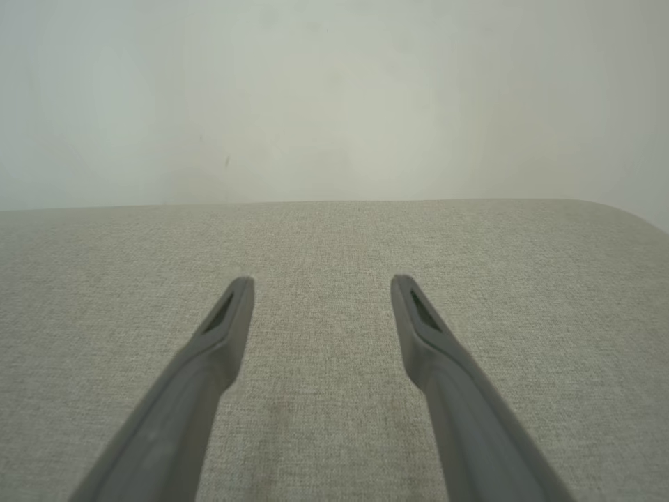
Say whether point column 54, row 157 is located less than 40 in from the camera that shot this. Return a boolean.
true
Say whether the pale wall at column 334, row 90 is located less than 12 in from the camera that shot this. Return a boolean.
false
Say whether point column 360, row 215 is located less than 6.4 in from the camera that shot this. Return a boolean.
false
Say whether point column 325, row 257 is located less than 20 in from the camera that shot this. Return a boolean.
true
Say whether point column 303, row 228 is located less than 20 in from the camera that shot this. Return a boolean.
true
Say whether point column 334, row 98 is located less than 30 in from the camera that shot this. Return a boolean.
true
